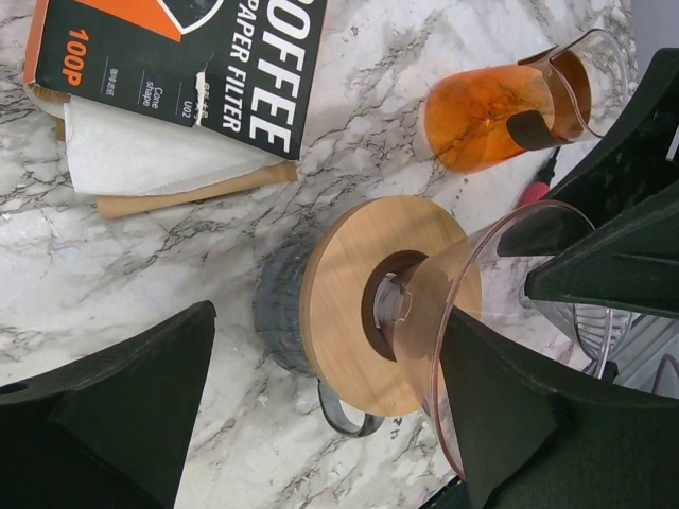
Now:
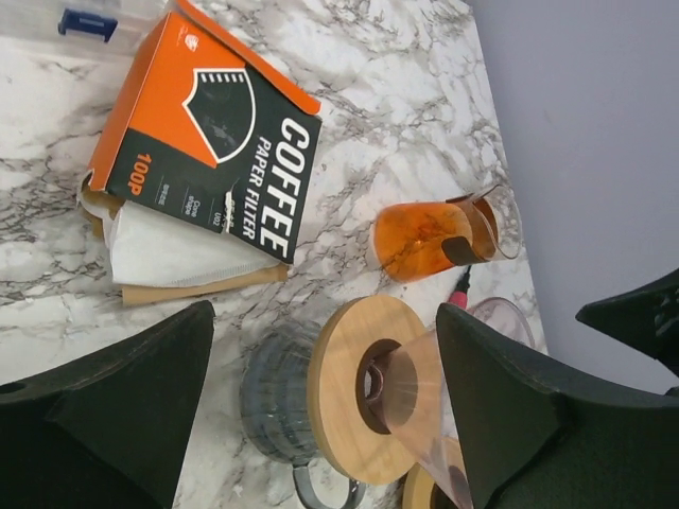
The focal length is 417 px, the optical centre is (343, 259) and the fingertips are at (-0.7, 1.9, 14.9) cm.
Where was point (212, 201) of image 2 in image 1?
[179, 86]
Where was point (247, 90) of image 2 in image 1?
out of view
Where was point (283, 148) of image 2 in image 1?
[278, 7]
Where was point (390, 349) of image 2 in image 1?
[412, 263]
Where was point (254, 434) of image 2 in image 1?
[270, 349]
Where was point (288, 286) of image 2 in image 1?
[310, 185]
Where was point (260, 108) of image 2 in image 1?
out of view
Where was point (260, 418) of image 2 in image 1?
[276, 333]
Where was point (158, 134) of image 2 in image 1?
[94, 1]
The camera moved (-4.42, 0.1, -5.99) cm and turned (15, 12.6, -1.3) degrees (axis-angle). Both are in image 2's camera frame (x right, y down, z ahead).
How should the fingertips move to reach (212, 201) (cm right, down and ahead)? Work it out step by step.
In image 1: (179, 86)
Lens distortion: small
Corrected for the turn = (179, 86) rotated by (-15, -12.6, 1.3) degrees = (82, 187)
Shift in x = 82 - 212 = -130 px
Pixels from centre = 82 - 343 = -261 px
Depth = (focal length * move right - pixels from centre * move ahead) / shift = (417 * (-4.42) - (-261) * (-5.99)) / (-130) = (-1843.14 - 1563.39) / (-130) = -3406.53 / (-130) = 26.2 cm
Right of the camera = (x - centre x) * depth / focal length = (212 - 343) * 26.2 / 417 = -8.2 cm
Down from the camera = (y - centre y) * depth / focal length = (201 - 259) * 26.2 / 417 = -3.6 cm
From the fingertips = (right, down, depth) - fingertips = (-8.2, -3.6, 26.2) - (-0.7, 1.9, 14.9) = (-7.5, -5.5, 11.3) cm
Between the fingers? no
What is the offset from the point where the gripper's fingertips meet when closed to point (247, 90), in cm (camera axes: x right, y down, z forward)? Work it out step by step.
In image 1: out of view, so can't triangulate
Depth by eye ≈ 29.3 cm
Right of the camera = (x - centre x) * depth / focal length = (247 - 343) * 29.3 / 417 = -6.7 cm
Down from the camera = (y - centre y) * depth / focal length = (90 - 259) * 29.3 / 417 = -11.9 cm
From the fingertips = (right, down, depth) - fingertips = (-6.7, -11.9, 29.3) - (-0.7, 1.9, 14.9) = (-6.0, -13.8, 14.4) cm
Between the fingers? no
